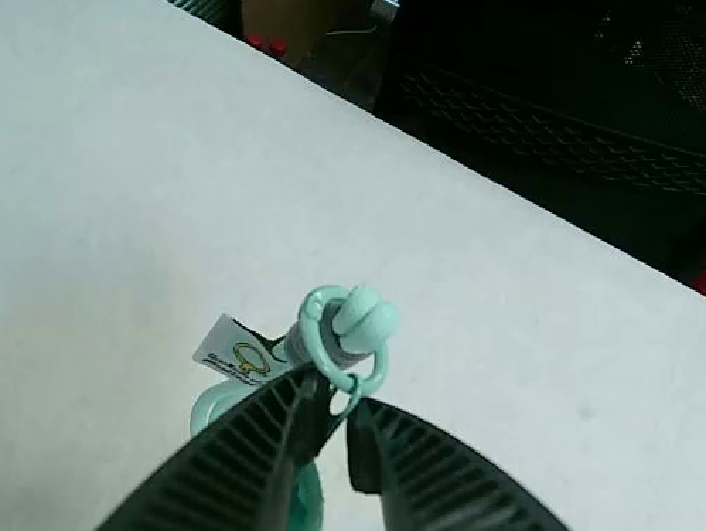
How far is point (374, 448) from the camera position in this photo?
11.7 cm

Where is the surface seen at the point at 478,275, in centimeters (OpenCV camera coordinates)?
(7.6, 0.6, 38.0)

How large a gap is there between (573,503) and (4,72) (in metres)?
0.400

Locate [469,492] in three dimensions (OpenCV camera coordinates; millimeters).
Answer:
(18, 34, 95)

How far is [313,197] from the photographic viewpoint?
15.12 inches

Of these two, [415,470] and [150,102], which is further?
[150,102]

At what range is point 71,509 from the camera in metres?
0.290

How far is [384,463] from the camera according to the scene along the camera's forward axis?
111mm

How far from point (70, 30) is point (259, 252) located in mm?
187

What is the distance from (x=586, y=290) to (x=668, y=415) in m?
0.086

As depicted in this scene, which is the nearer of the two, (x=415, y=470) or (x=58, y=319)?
(x=415, y=470)

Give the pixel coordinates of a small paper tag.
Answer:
[242,353]

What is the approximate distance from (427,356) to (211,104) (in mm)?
203

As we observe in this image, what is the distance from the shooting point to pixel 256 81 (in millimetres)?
414

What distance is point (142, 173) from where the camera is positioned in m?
0.371

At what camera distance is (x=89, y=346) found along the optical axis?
1.062 ft

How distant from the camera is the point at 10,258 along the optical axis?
1.105 ft
